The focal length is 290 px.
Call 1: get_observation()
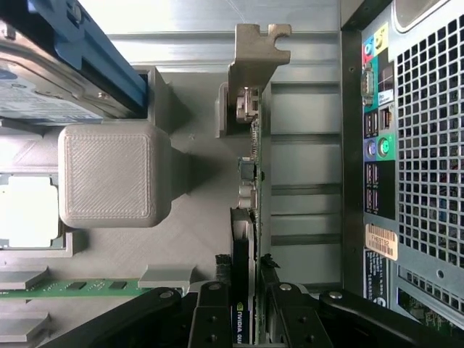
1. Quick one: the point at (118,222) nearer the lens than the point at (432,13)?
Yes.
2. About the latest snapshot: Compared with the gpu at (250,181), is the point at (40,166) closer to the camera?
No.
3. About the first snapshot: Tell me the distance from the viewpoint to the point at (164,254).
21.6 centimetres.
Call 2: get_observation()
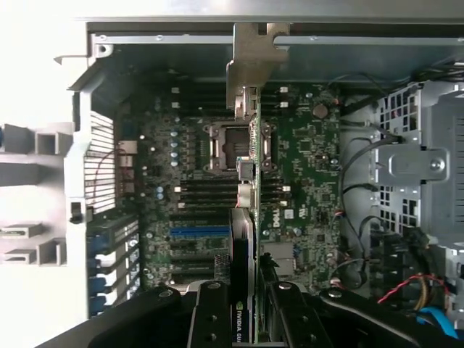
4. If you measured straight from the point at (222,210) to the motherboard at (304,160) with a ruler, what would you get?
13.6 centimetres.
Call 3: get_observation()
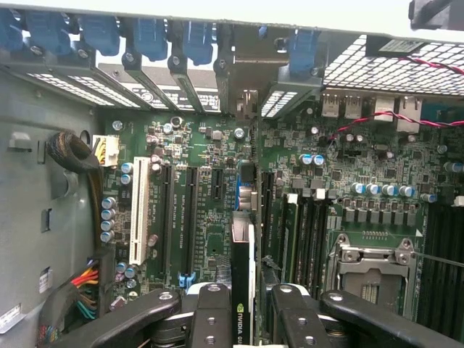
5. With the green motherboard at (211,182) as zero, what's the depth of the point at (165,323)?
-14.7 centimetres.
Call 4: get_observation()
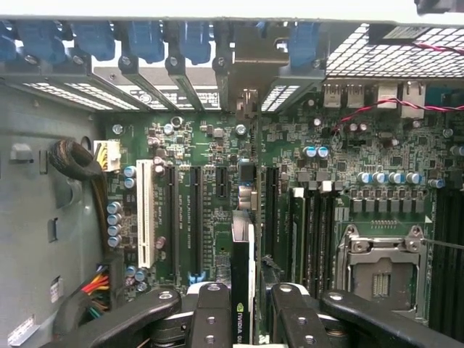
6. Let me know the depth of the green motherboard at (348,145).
23.1 centimetres.
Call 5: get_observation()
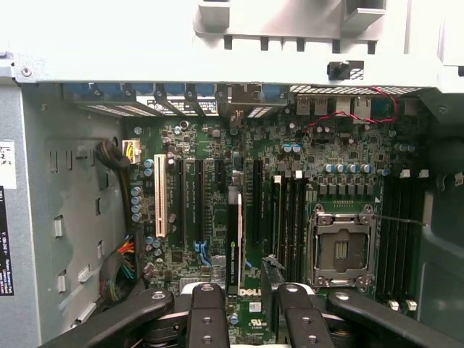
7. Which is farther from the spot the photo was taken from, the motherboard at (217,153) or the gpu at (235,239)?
The motherboard.
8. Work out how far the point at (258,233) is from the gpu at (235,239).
7.9 centimetres.
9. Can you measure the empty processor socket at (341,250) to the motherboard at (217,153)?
17.4 centimetres.
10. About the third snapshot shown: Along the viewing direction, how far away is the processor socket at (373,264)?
23.7 centimetres.
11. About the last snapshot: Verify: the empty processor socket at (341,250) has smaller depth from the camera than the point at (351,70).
No.
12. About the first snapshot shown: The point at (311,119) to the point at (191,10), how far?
12.6 centimetres.
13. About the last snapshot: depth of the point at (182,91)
18.3 centimetres.
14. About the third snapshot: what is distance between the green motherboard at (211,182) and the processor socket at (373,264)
15.2 centimetres.
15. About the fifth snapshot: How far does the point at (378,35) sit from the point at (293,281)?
28.7 centimetres.
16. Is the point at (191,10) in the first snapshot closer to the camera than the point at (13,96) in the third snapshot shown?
No.
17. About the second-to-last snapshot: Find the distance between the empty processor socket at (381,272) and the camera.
23.9 centimetres.
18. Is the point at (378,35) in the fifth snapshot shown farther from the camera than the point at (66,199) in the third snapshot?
Yes.
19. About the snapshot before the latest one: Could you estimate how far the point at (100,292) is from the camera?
21.1 centimetres.
